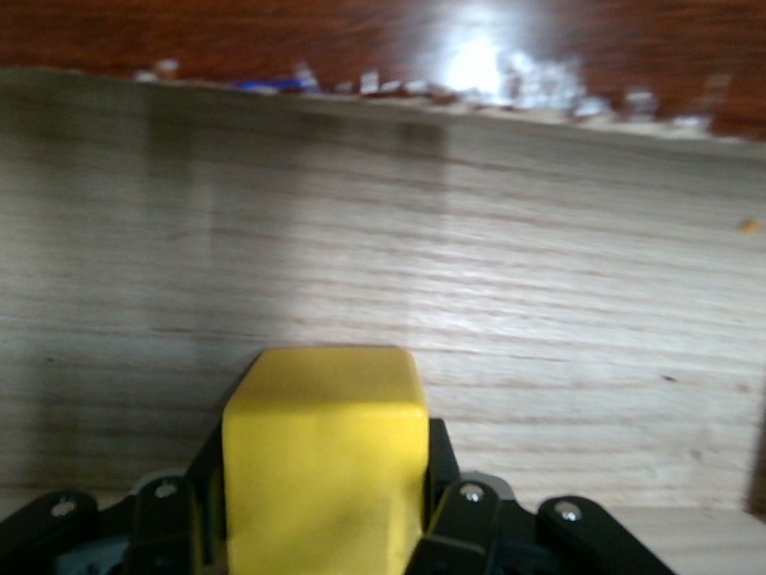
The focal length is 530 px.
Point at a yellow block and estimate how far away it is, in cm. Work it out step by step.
Location: (323, 423)
Opposite edges: (224, 463), (426, 463)
Span in the image = 426 - 224 = 202 px
True span ≈ 4.8 cm
Distance = focal length × true span / span in the image = 530 × 4.8 / 202 = 12.6 cm
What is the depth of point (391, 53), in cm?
8.3
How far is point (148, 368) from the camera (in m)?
0.173
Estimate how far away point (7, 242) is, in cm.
16.5
